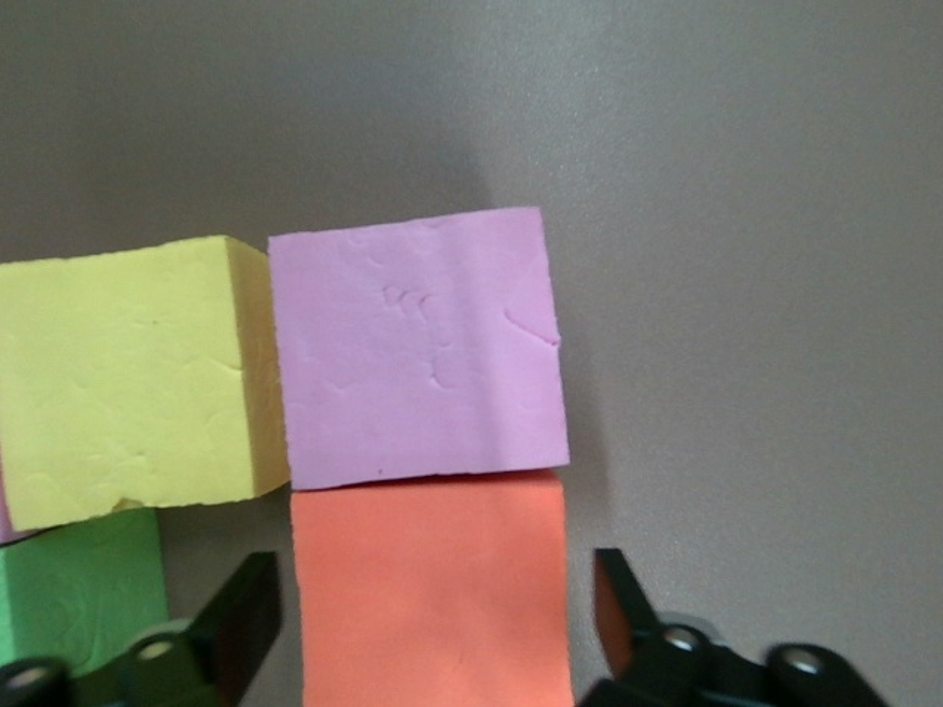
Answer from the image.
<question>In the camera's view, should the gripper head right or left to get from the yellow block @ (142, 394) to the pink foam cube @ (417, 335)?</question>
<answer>right</answer>
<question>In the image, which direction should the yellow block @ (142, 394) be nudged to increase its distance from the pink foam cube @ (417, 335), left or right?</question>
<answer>left</answer>
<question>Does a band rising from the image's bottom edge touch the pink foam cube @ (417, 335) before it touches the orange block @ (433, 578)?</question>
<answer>no</answer>
